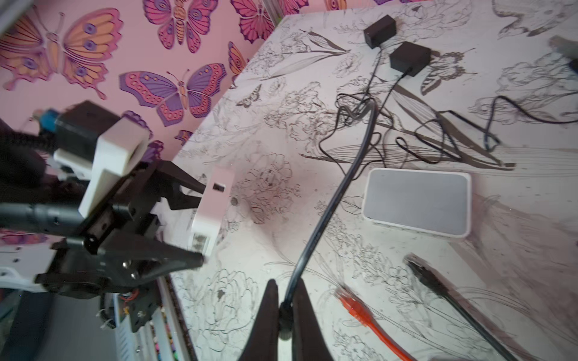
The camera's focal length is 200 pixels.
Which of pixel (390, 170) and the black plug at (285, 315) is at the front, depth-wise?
the black plug at (285, 315)

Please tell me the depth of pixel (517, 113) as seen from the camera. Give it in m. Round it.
approximately 0.24 m

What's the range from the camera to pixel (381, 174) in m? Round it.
approximately 0.27 m

